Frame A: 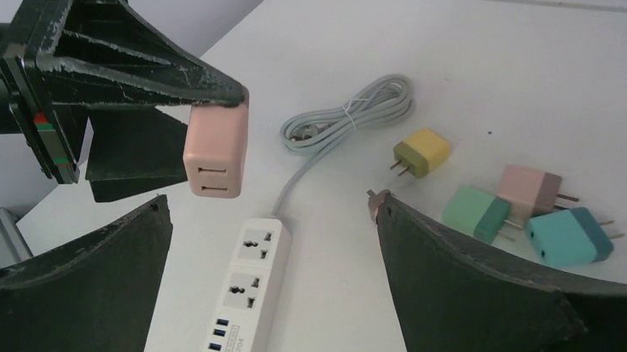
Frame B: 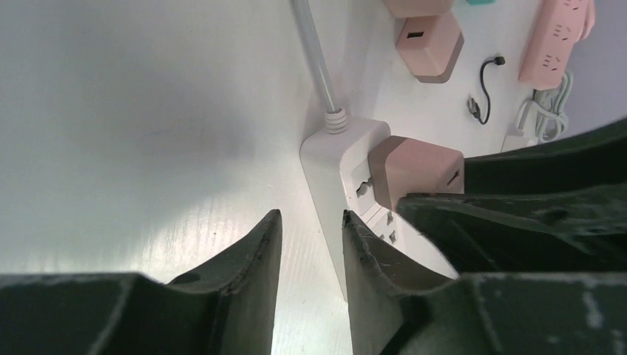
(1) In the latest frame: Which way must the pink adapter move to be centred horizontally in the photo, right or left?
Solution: left
